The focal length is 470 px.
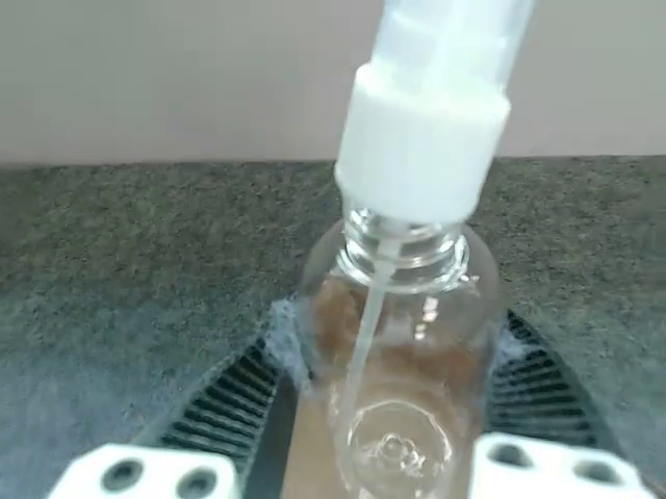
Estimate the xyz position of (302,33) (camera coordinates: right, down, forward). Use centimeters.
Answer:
(-1.7, -12.3, 27.1)

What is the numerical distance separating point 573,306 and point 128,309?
0.237 m

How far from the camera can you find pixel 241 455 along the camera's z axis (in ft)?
0.282

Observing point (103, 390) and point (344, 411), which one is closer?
point (344, 411)

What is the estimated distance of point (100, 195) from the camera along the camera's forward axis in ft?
1.087

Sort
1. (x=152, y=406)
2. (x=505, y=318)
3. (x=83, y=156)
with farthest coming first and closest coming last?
(x=83, y=156), (x=152, y=406), (x=505, y=318)

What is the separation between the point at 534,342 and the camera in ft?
0.346

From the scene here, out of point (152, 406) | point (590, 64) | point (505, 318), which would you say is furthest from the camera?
point (590, 64)

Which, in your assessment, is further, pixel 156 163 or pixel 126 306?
pixel 156 163

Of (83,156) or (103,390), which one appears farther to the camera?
(83,156)

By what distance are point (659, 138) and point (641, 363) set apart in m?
0.161

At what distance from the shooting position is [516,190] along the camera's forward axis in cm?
28.6

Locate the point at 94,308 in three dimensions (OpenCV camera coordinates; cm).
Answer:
(-13.6, 3.5, 27.0)

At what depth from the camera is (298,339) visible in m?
0.120

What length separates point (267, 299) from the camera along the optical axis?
0.846 feet

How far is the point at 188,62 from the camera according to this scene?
294mm

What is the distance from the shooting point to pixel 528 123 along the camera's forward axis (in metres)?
0.298

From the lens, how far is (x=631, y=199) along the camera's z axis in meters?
0.270

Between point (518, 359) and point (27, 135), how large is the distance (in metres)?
0.387

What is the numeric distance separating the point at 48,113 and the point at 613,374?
386 mm

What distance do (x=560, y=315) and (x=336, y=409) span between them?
0.158m

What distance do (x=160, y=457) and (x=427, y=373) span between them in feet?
0.201

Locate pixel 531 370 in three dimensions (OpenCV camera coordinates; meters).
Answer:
(0.042, 0.026, 0.101)
